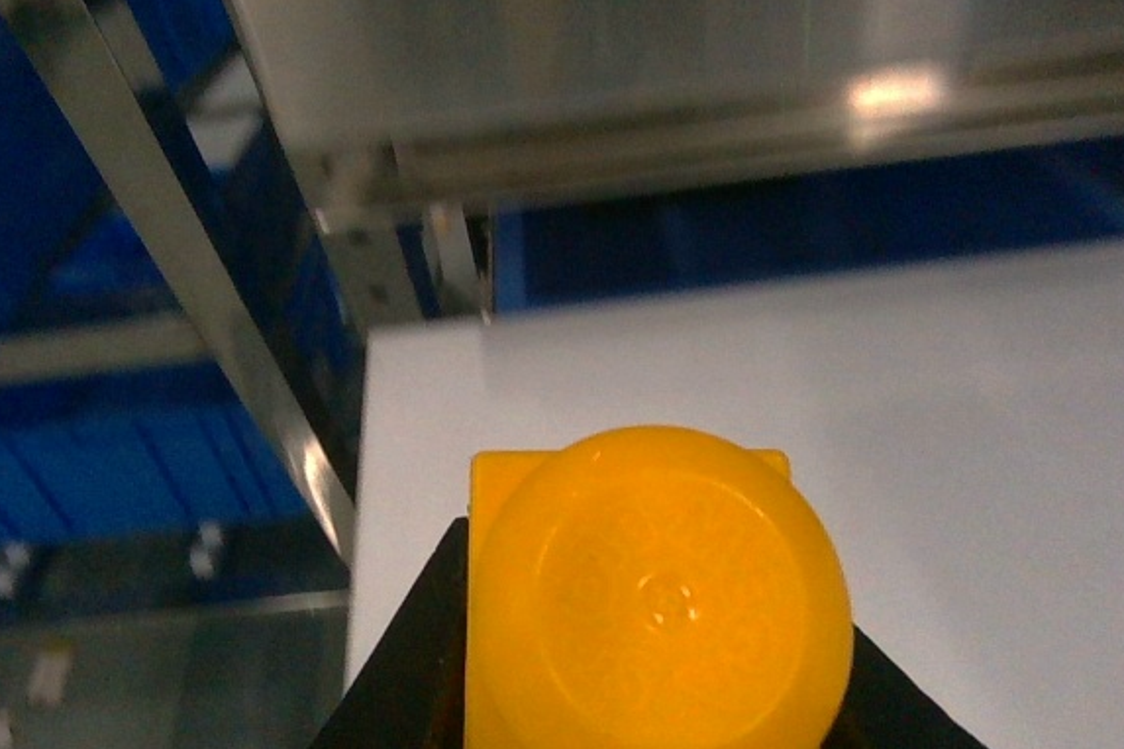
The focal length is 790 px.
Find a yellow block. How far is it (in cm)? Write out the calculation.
Pixel: (658, 624)
Opposite edges: (467, 627), (852, 627)
Span in the image = 852 - 467 = 385 px
True span ≈ 3.1 cm
Depth = focal length · true span / span in the image = 790 · 3.1 / 385 = 6.4 cm
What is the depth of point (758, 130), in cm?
27.9
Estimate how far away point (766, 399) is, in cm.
31.0
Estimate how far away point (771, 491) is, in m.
0.067
